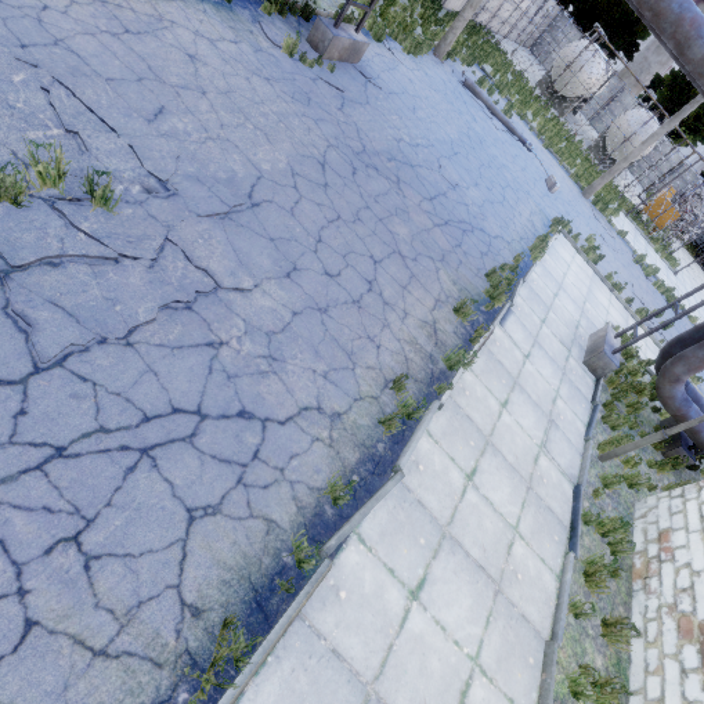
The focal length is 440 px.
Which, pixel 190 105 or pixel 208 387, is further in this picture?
pixel 190 105

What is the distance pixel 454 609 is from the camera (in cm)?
483

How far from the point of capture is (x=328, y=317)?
627cm

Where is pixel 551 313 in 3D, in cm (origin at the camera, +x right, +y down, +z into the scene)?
(521, -98, 1128)

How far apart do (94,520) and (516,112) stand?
25.3 metres

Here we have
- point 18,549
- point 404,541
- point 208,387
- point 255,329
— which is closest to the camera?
point 18,549

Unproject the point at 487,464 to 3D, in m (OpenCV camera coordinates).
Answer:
(2.08, 1.72, 6.55)

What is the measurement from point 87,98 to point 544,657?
8.91 metres

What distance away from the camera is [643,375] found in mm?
12278

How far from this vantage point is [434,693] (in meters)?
4.17

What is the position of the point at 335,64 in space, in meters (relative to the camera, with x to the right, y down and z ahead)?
(-0.35, -6.71, 10.84)

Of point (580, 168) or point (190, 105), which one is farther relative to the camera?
point (580, 168)

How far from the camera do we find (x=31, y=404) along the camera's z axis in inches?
145

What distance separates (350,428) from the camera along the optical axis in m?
5.41

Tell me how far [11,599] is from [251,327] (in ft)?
10.7

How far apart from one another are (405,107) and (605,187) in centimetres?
1865

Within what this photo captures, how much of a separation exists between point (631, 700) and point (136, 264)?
8312 mm

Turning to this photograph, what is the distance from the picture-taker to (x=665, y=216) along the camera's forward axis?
27.3 m

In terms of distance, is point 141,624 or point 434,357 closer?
point 141,624

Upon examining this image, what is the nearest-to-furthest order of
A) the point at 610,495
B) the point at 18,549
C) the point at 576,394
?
the point at 18,549, the point at 610,495, the point at 576,394

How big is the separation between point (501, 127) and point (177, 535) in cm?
2008

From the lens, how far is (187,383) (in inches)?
179

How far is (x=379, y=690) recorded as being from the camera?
12.8 ft
